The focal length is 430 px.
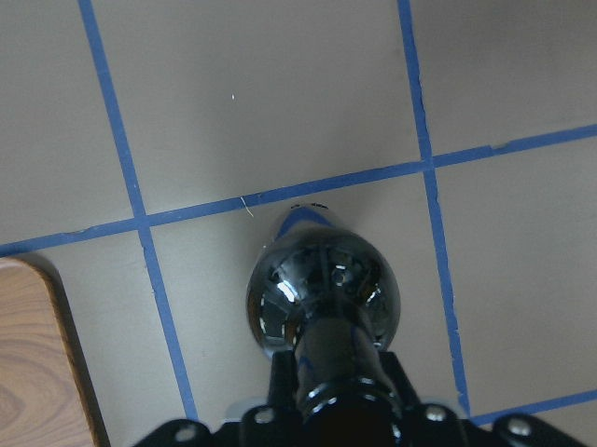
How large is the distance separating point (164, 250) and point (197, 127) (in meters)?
0.11

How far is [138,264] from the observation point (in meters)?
0.36

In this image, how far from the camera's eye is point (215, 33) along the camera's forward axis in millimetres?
340

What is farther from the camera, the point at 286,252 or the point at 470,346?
the point at 470,346

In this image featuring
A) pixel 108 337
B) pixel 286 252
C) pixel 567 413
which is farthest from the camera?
pixel 567 413

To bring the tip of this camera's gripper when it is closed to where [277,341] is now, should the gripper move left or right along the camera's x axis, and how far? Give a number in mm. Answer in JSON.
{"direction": "left", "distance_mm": 23}

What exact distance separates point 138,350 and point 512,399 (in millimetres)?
340

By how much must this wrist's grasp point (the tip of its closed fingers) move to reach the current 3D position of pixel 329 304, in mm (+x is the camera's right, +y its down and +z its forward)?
(-1, -25, 15)

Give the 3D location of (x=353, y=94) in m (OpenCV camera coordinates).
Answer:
(0.042, -0.106, 0.352)

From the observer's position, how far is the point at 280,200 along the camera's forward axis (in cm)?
36.1

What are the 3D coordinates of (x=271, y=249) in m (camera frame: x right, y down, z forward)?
(-0.015, 0.012, 0.218)

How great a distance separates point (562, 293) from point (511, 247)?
0.07m

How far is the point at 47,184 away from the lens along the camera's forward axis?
352 mm

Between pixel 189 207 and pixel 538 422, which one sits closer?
pixel 538 422

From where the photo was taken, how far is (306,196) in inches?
14.24

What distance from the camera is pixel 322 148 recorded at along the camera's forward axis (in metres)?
0.36

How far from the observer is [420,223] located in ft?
1.21

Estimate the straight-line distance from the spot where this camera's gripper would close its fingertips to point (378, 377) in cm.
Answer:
3.9

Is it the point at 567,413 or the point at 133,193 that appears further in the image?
the point at 567,413

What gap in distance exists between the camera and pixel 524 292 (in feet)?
1.25

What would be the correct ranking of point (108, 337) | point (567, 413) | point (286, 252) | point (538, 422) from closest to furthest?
point (538, 422)
point (286, 252)
point (108, 337)
point (567, 413)

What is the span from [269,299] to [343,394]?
0.280 feet

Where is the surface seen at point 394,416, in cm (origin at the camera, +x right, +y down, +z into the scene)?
(2.4, 5.0, 11.3)

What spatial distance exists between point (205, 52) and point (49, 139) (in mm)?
143

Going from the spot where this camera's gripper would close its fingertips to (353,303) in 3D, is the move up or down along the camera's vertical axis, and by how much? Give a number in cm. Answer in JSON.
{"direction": "up", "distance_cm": 2.5}

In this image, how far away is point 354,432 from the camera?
10.8 centimetres

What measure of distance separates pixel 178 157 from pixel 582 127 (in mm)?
338
